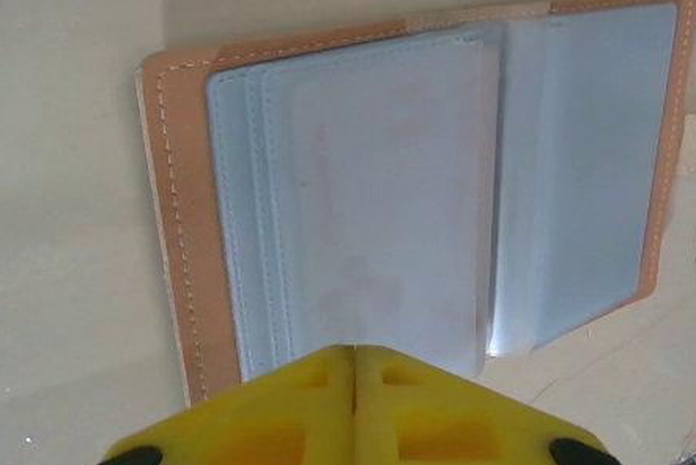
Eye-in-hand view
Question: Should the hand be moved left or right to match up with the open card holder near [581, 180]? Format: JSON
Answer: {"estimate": "right"}

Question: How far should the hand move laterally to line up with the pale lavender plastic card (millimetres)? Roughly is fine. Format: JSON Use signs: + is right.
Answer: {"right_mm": 7}

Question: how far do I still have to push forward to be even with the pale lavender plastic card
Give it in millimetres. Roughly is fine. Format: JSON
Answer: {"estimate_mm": 51}

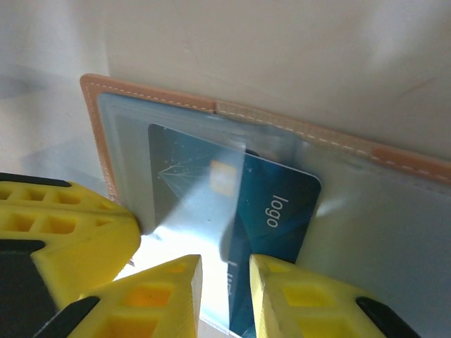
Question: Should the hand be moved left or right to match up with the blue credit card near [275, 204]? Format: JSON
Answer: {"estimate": "right"}

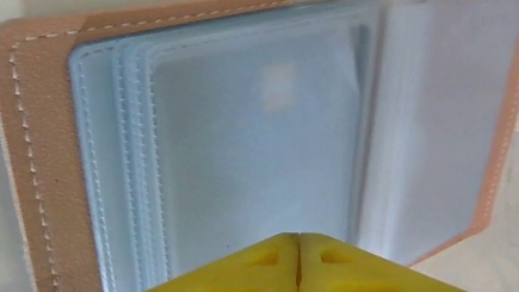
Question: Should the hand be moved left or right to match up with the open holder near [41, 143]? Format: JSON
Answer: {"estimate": "left"}

